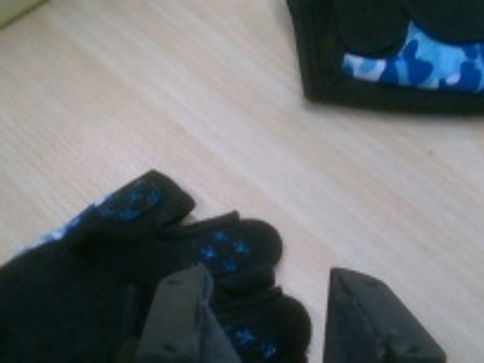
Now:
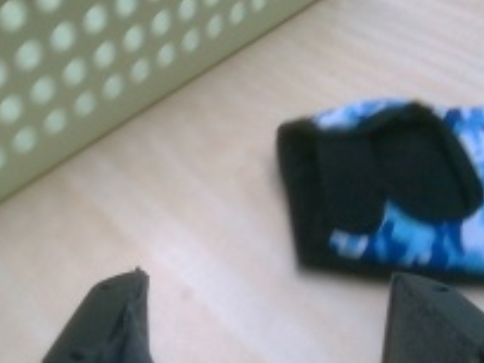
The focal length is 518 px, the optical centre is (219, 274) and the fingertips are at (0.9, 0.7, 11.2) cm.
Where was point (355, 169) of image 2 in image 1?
out of view
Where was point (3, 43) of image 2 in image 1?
out of view
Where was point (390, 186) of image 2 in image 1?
[414, 6]
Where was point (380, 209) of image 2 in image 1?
[402, 31]
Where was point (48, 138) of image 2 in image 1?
out of view
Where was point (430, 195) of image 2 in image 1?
[461, 15]
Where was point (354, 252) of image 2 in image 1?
[370, 76]
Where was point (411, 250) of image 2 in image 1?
[437, 72]
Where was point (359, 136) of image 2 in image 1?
out of view
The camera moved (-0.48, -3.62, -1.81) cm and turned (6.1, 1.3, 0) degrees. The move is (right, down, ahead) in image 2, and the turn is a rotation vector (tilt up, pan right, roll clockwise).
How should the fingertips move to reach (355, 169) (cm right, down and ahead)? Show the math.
In image 1: out of view, so can't triangulate
Depth by eye ≈ 19.6 cm
Right of the camera = (x - centre x) × depth / focal length = (355 - 219) × 19.6 / 518 = 5.1 cm
Down from the camera = (y - centre y) × depth / focal length = (169 - 274) × 19.6 / 518 = -4.0 cm
From the fingertips = (right, down, depth) - fingertips = (5.1, -4.0, 19.6) - (0.9, 0.7, 11.2) = (4.2, -4.7, 8.4) cm
Is that point where the fingertips would close? no
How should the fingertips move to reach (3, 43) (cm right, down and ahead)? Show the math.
In image 1: out of view, so can't triangulate
Depth by eye ≈ 17.6 cm
Right of the camera = (x - centre x) × depth / focal length = (3 - 219) × 17.6 / 518 = -7.3 cm
Down from the camera = (y - centre y) × depth / focal length = (43 - 274) × 17.6 / 518 = -7.8 cm
From the fingertips = (right, down, depth) - fingertips = (-7.3, -7.8, 17.6) - (0.9, 0.7, 11.2) = (-8.2, -8.5, 6.4) cm
Is that point where the fingertips would close? no
